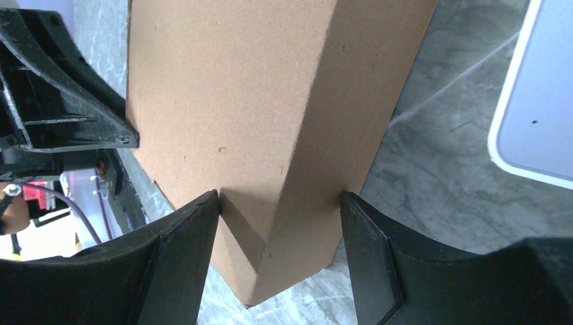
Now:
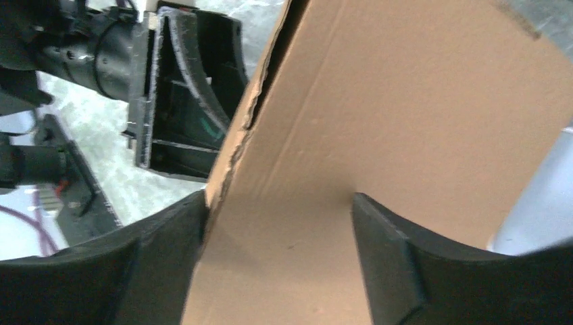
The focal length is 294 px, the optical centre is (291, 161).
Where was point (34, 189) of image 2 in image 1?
[95, 176]
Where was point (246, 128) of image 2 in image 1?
moved
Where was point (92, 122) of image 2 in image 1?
hidden
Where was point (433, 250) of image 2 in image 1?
on the gripper
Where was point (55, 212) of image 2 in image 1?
[107, 193]
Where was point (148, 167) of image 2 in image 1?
moved
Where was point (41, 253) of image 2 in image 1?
[108, 231]
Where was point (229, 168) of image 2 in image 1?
moved
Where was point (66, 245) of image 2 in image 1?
[117, 222]
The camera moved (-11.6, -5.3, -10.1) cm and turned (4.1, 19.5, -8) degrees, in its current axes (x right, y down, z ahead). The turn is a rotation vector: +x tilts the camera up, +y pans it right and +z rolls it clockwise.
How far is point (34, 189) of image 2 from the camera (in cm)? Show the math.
In image 1: (95, 176)
Lens distortion: small
With the camera's turn undone = (95, 176) rotated by (-4.1, -19.5, 8) degrees = (-105, 160)
Shift in x = -105 − 34 = -139 px
Pixels from centre = -105 − 291 = -396 px
Depth = (focal length × move right − pixels from centre × move ahead) / shift = (294 × (-11.6) − (-396) × (-10.1)) / (-139) = (-3410.4 − 3999.6) / (-139) = -7410 / (-139) = 53.3 cm
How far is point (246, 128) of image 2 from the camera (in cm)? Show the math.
In image 1: it moved, so can't triangulate
Depth by eye ≈ 12.5 cm
